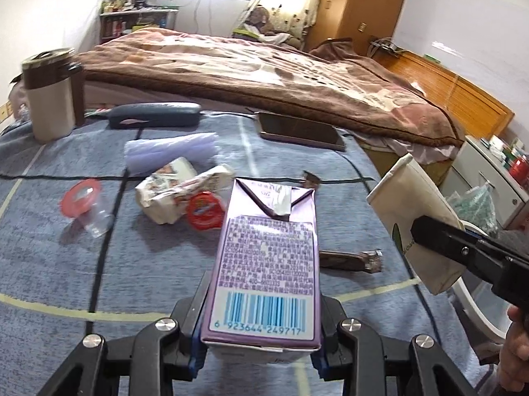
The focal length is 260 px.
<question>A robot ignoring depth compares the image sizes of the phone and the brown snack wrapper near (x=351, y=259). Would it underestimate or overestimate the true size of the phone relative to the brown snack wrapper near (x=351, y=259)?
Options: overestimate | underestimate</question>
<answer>underestimate</answer>
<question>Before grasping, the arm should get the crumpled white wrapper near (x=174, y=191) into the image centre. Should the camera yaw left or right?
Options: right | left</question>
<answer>left</answer>
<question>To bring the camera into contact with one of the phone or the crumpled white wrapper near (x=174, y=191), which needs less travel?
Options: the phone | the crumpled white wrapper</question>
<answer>the crumpled white wrapper</answer>
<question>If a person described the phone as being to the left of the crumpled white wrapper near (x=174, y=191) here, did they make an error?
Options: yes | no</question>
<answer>yes</answer>
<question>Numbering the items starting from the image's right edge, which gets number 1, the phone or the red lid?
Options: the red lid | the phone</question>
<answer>the phone</answer>
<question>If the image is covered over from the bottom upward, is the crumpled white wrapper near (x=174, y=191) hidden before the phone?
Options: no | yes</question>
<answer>yes</answer>
